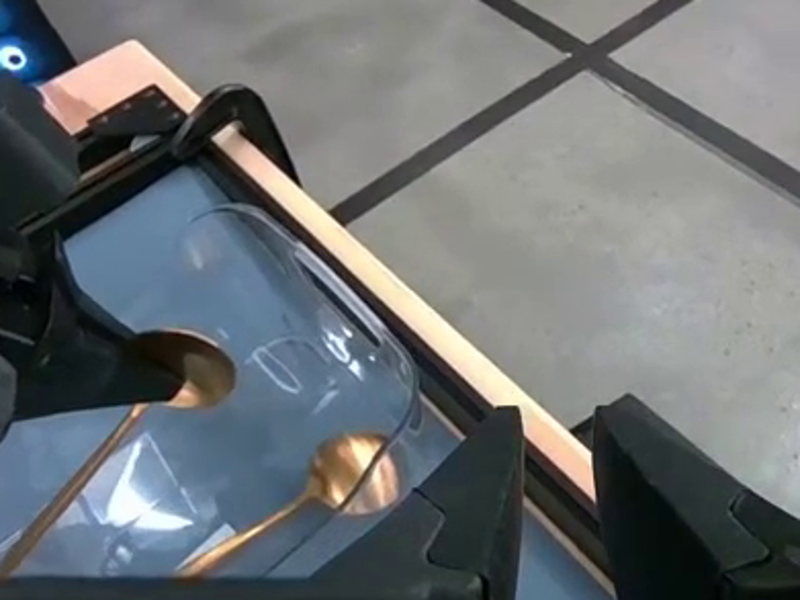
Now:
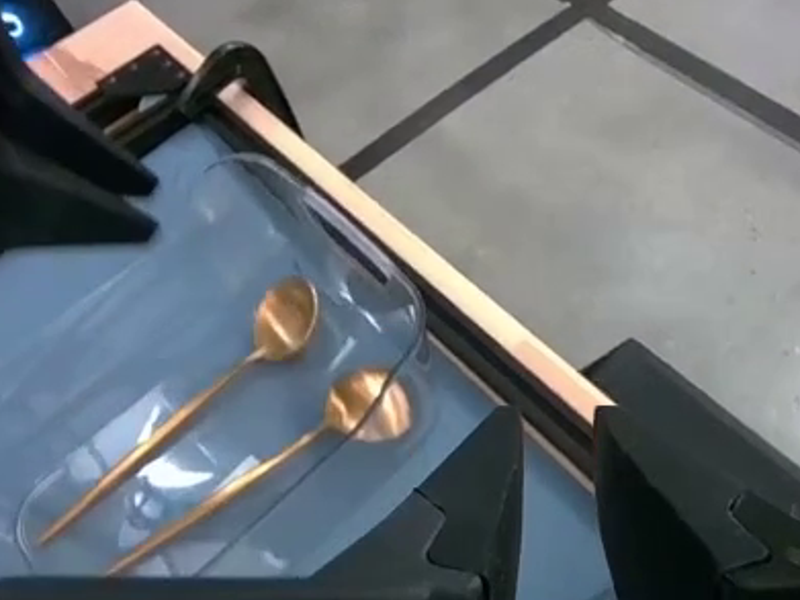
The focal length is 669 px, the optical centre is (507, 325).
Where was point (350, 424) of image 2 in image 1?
[338, 497]
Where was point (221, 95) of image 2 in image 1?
[216, 137]
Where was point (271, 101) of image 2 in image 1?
[267, 145]
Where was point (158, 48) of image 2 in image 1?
[154, 87]
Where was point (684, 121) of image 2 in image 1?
[681, 173]
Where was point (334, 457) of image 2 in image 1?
[321, 533]
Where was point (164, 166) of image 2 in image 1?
[152, 210]
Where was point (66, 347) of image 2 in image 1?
hidden
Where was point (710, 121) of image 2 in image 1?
[708, 173]
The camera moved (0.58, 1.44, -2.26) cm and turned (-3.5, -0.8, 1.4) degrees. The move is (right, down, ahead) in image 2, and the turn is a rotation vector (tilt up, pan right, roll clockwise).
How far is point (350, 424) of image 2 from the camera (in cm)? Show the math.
In image 1: (338, 497)
Lens distortion: small
With the camera's turn undone = (338, 497) rotated by (3.5, 0.8, -1.4) degrees = (354, 457)
Disparity in y = 457 - 424 = 33 px
Pixels from centre = 457 - 325 = 132 px
Depth = (focal length * move down - pixels from centre * move ahead) / disparity = (669 * 1.44 - 132 * (-2.26)) / 33 = (963.36 - (-298.32)) / 33 = 1261.68 / 33 = 38.2 cm
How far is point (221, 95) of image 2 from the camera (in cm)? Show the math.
In image 1: (216, 137)
Lens distortion: small
With the camera's turn undone = (216, 137) rotated by (3.5, 0.8, -1.4) degrees = (217, 101)
Disparity in y = 101 - 95 = 6 px, too small to triangulate
Depth by eye ≈ 51.0 cm
